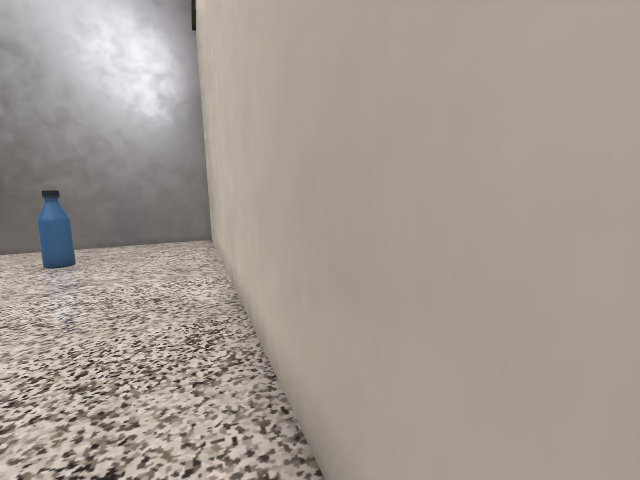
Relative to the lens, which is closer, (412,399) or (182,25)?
(412,399)

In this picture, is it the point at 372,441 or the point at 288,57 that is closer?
the point at 372,441

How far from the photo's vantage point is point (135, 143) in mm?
1185

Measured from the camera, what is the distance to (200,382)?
24.1 centimetres

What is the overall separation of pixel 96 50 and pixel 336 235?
1410 mm

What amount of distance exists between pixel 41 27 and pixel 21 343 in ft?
4.033

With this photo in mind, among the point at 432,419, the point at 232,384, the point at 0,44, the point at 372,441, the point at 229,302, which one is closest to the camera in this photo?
the point at 432,419

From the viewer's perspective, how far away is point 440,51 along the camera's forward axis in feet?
0.204

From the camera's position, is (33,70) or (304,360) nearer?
(304,360)

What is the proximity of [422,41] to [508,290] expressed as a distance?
51 millimetres

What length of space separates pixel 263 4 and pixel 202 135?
1.171 m

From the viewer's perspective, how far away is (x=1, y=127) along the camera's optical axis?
105.4 cm

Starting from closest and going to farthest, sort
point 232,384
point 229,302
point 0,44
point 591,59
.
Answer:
point 591,59, point 232,384, point 229,302, point 0,44

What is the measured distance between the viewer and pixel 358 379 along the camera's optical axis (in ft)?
0.354

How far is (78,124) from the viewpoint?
1.122 metres

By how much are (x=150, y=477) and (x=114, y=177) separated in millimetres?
1246

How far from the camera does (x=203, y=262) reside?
772mm

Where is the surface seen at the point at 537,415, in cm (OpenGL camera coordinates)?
(3.2, -2.6, -4.9)

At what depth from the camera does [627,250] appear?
37 mm

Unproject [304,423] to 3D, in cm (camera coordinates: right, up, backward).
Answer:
(-0.8, -9.7, -17.7)

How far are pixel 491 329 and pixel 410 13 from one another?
6.4 centimetres

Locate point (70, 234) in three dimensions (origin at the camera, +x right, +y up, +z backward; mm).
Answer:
(-594, 13, -794)

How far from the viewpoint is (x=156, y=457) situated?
170mm
